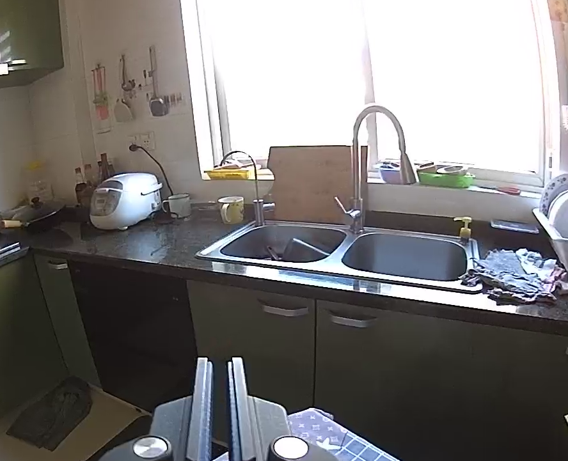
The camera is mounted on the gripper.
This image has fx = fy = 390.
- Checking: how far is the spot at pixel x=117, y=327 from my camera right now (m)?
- Depth: 1.35 m.
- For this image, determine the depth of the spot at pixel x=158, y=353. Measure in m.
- It's roughly 1.29 m from the lens.
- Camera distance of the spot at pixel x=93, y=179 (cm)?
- It's about 181 cm away.
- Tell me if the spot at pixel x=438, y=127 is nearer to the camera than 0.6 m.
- no
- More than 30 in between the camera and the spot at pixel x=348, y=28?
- yes
